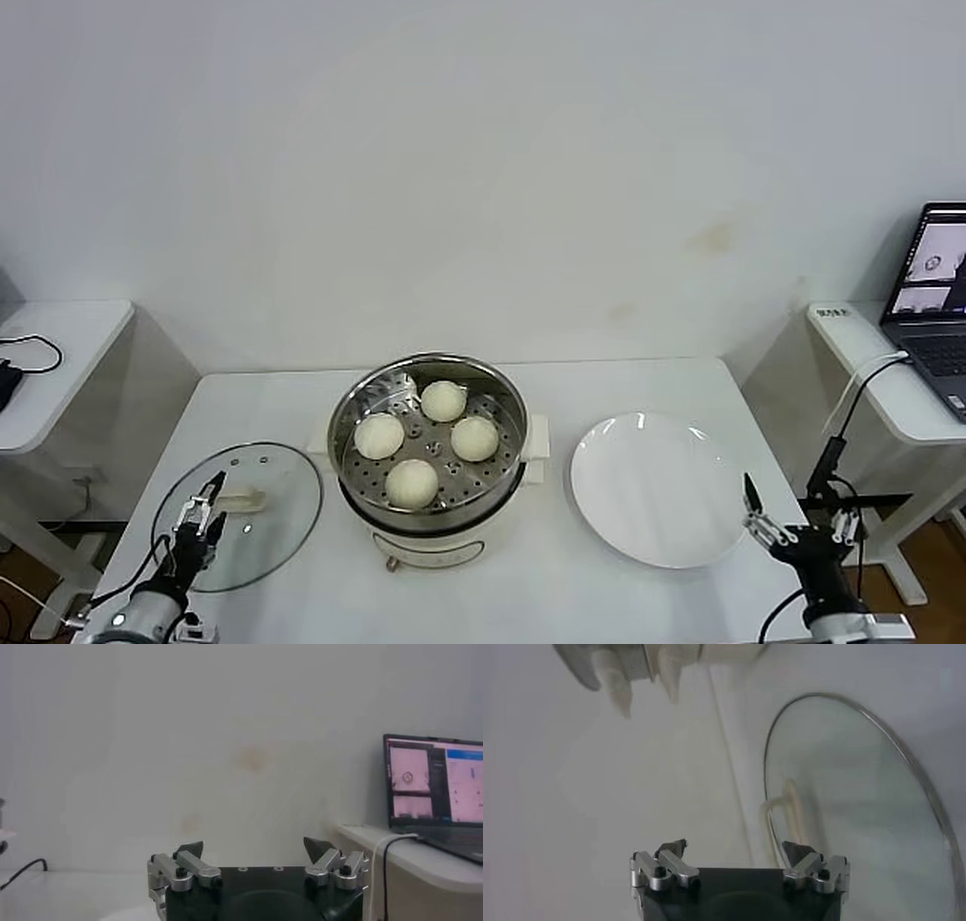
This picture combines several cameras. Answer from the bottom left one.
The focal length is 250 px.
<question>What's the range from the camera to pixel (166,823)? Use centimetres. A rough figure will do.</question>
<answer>66cm.</answer>
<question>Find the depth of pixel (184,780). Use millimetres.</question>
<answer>653mm.</answer>
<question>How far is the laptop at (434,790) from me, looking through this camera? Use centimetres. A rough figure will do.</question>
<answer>66cm.</answer>
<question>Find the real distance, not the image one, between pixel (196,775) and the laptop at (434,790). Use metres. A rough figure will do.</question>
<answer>0.64m.</answer>
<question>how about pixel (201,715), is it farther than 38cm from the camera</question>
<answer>Yes.</answer>
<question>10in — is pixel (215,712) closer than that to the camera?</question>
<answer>No.</answer>
